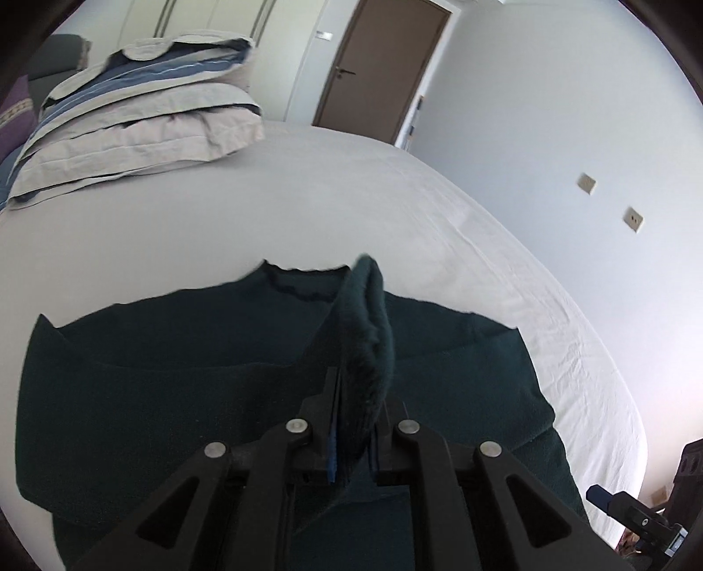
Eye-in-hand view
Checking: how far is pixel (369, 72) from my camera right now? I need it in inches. 72.6 inches, roughly.
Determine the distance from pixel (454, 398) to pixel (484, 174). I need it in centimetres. Roughly 183.3 centimetres in a straight line.
